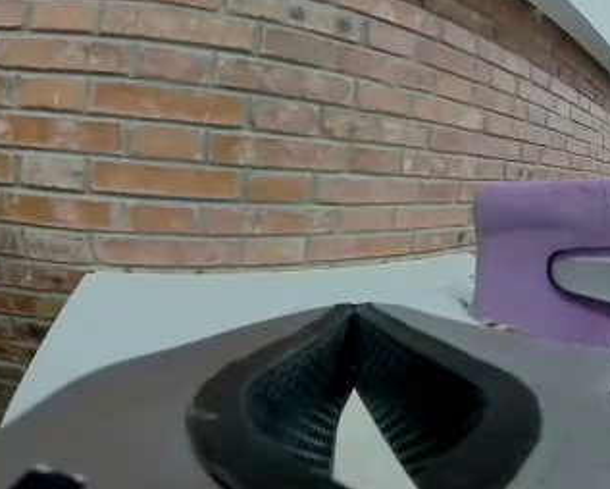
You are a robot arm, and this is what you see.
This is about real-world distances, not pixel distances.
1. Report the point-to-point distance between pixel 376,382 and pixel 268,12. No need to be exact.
approx. 49 cm
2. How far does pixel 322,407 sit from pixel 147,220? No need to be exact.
approx. 44 cm
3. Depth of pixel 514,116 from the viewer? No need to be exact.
approx. 60 cm
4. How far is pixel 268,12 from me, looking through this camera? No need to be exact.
approx. 36 cm
